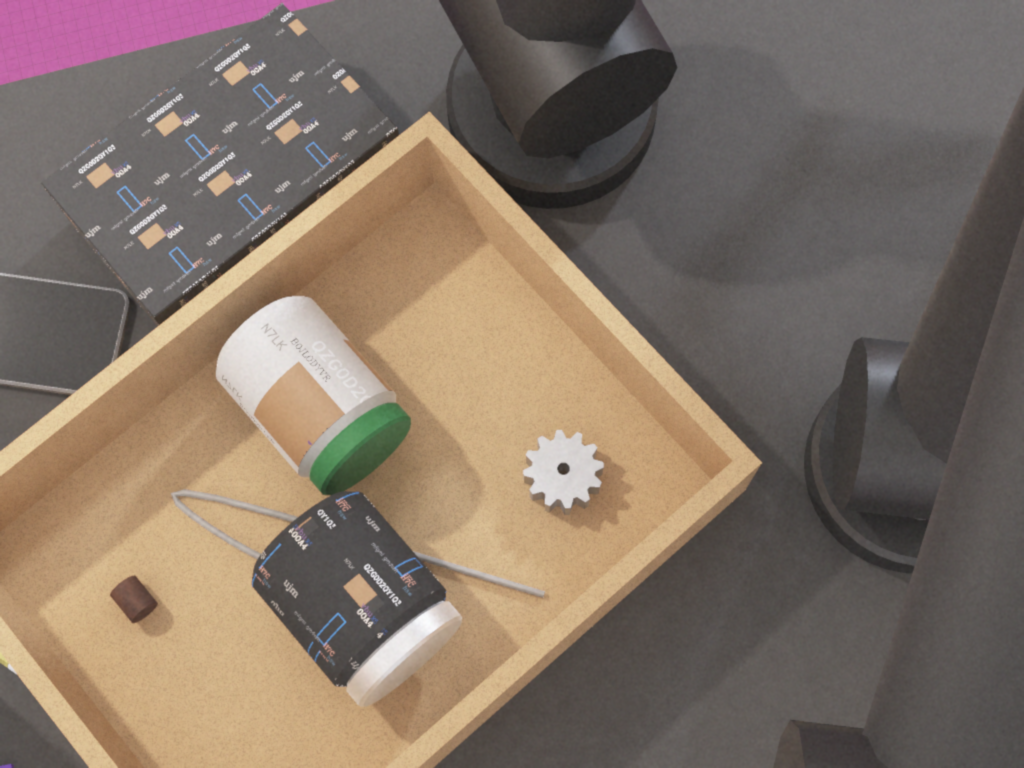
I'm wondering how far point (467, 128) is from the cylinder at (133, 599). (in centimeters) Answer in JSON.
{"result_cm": 36.5}
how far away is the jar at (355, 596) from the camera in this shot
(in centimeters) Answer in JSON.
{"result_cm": 87.4}
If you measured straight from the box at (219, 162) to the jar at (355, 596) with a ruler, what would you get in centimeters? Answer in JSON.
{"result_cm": 29.4}
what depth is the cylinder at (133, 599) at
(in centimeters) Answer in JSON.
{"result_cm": 94.5}
